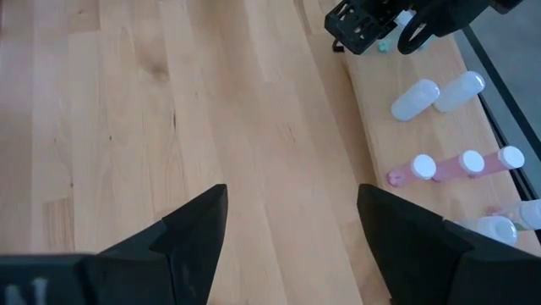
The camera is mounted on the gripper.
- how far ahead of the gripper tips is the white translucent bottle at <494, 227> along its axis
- 15.0 centimeters.
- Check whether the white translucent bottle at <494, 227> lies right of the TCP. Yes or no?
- Yes.
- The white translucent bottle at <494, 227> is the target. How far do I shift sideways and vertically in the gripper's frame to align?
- Right by 22.9 centimeters and down by 12.3 centimeters.
